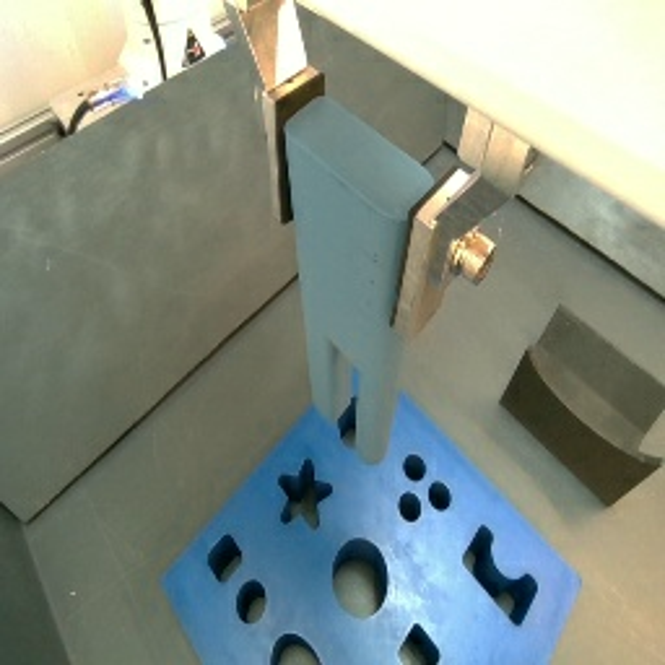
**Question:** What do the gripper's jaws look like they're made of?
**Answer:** They look like they're made mostly of metal.

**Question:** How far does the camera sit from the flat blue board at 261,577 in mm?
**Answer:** 304

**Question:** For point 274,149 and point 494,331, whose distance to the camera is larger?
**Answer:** point 494,331

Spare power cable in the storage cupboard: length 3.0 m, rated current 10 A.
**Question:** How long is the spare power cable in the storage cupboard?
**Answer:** The spare power cable is 3.0 m long.

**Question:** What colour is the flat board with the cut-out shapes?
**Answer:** Bright blue

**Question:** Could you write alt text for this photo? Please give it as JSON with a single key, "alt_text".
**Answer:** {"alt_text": "A robot gripper holds a grey-blue two-pronged piece above a blue board with cut-out holes, including a star and circles, while a dark block with a curved side rests nearby."}

